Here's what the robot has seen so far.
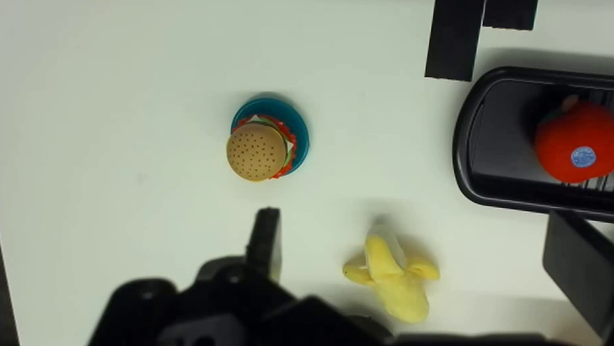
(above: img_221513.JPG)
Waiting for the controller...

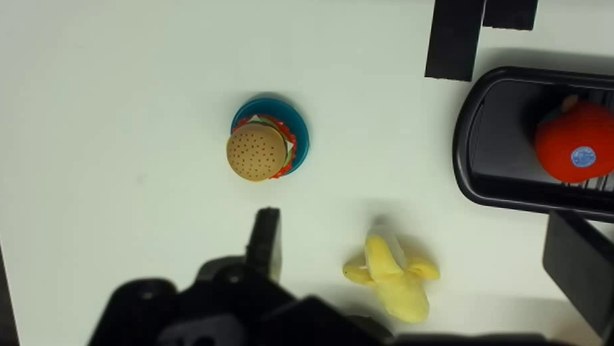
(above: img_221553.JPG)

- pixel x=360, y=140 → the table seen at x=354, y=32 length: 12.6 centimetres
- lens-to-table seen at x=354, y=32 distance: 54.7 centimetres
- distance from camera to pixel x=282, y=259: 66.8 centimetres
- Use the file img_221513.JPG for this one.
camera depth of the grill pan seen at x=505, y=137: 53.9 centimetres
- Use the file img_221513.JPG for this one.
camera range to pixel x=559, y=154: 46.6 centimetres
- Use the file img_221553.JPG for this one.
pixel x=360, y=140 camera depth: 58.7 centimetres
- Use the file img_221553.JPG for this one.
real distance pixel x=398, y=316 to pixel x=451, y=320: 8.4 centimetres
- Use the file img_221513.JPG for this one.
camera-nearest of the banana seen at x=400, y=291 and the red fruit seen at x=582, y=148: The red fruit
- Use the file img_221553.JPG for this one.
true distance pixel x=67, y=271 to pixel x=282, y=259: 36.4 centimetres
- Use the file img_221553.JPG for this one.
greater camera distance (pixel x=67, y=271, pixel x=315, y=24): Pixel x=67, y=271
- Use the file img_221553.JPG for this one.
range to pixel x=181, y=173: 66.8 centimetres
